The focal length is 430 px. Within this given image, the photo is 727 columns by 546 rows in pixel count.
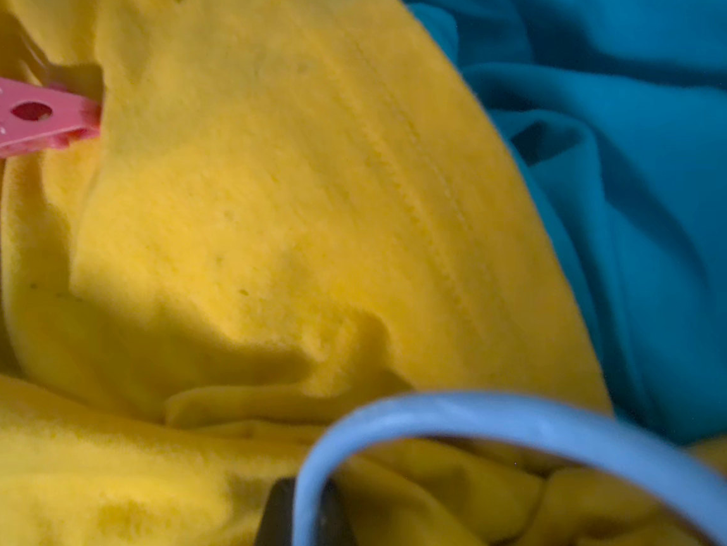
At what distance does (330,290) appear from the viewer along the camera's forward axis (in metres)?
0.09

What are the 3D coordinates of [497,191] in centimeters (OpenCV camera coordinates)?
(2.4, -1.4, 8.3)

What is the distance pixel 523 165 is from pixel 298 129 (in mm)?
45

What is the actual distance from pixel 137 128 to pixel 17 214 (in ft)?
0.17

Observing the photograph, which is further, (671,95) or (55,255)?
(55,255)

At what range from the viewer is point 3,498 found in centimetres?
9.8

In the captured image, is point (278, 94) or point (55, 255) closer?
point (278, 94)

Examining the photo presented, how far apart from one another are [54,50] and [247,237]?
0.09 meters

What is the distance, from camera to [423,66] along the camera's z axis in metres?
0.09

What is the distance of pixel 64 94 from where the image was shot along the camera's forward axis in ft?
0.33

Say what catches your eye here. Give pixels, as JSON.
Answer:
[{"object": "blue hanger", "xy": [559, 413]}]

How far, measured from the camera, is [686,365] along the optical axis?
0.09m

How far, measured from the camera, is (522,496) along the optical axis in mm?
98

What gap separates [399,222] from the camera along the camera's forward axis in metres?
0.08

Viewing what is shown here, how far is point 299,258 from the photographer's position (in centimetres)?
8.8

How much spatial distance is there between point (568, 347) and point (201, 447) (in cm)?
7.8

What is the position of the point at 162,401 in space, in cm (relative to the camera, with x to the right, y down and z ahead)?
(-5.3, 3.1, 10.7)
